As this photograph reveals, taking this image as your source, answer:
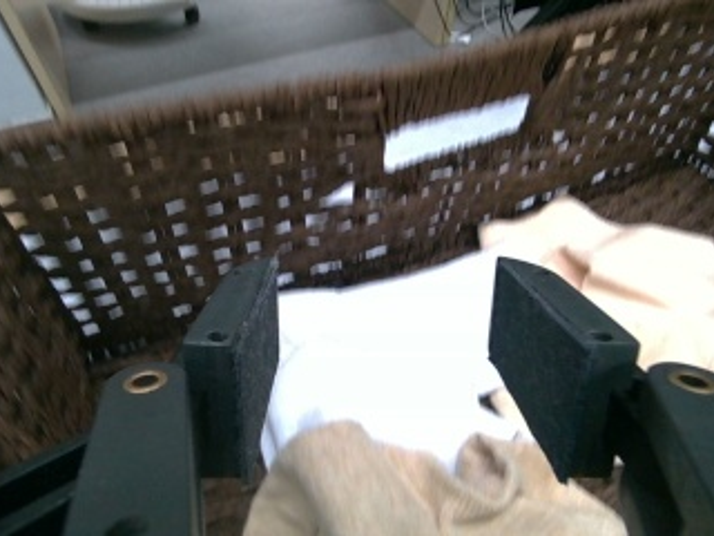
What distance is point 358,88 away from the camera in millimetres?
180

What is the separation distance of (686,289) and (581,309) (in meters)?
0.189

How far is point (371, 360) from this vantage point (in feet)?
0.643

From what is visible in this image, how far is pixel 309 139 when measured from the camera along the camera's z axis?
7.32 inches

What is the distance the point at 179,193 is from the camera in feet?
0.582

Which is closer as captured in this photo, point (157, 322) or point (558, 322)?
point (558, 322)

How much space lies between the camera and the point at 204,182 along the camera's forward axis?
0.179 m

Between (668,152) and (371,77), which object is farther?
(668,152)

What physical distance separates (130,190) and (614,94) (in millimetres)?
229

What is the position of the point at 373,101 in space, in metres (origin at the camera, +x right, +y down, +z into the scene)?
(0.006, -0.063, 0.185)

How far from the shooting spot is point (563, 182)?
10.88 inches

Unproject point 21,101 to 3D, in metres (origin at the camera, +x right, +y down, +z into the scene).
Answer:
(-0.841, -0.417, 1.166)

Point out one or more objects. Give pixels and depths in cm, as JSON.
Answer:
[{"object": "white cloth", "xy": [398, 360], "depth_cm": 21.5}]

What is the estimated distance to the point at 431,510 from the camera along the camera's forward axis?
148mm

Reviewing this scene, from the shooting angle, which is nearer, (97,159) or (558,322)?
(558,322)

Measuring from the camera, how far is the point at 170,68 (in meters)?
1.476

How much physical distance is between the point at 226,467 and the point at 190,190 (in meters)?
0.128

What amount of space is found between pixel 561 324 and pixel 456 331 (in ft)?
0.495
